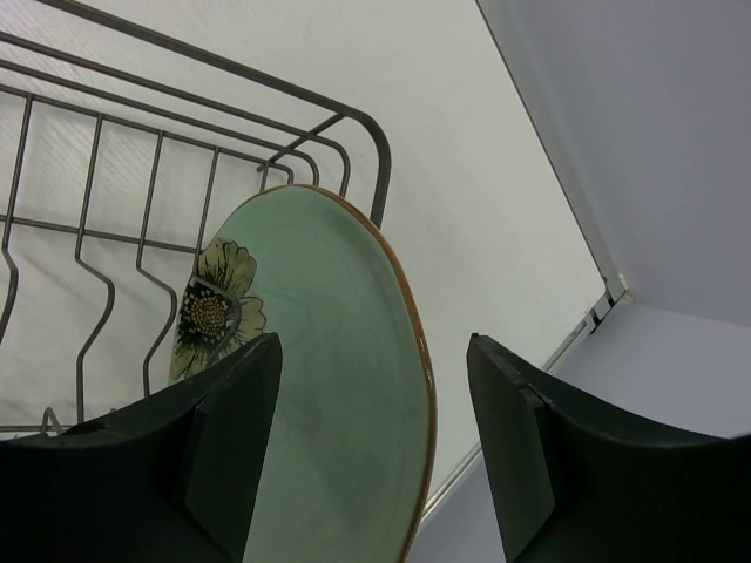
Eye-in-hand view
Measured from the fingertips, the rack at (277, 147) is 19 cm away.
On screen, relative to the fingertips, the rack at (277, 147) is higher.
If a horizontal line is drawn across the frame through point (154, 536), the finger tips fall above it.
